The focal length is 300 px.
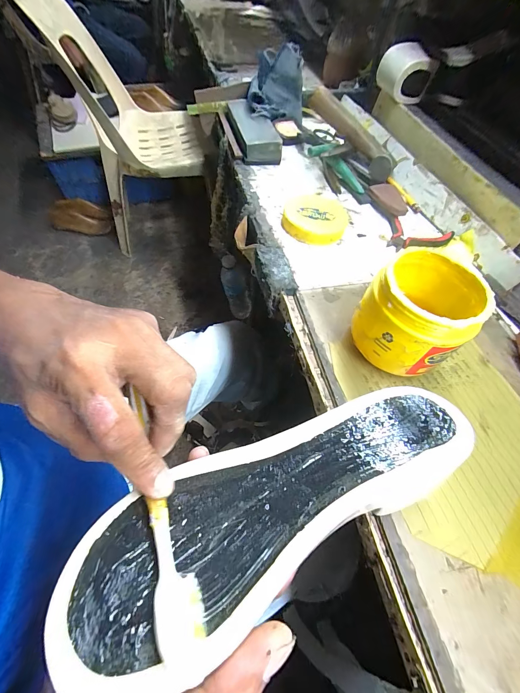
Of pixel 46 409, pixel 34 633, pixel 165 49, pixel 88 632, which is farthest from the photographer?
pixel 165 49

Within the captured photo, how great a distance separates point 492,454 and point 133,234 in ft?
5.703

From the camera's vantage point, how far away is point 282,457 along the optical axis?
0.669 feet

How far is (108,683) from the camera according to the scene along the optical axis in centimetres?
12.3

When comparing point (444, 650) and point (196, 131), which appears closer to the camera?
point (444, 650)

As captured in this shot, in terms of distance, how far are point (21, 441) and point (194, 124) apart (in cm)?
126.3

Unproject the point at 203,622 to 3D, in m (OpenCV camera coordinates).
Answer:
(-0.026, 0.129, 0.140)

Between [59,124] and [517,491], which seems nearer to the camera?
[517,491]

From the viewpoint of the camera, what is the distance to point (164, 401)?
0.164 m

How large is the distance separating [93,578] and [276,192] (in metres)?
0.498

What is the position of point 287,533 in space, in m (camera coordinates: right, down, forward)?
(0.016, 0.105, 0.168)

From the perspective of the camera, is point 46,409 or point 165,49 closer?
point 46,409

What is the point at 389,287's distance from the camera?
0.790 feet

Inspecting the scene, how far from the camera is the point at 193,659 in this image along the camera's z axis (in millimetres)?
134

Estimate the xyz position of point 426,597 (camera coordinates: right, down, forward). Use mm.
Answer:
(116, 175, 208)

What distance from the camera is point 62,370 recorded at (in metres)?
0.150

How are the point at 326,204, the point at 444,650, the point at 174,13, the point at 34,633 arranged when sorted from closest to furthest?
the point at 444,650
the point at 34,633
the point at 326,204
the point at 174,13

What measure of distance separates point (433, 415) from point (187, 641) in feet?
0.627

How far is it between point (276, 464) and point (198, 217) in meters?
1.411

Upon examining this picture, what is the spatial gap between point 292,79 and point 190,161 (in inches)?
23.86

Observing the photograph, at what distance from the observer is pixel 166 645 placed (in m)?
0.131

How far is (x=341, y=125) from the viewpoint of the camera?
47.4 cm

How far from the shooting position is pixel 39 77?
1.544m
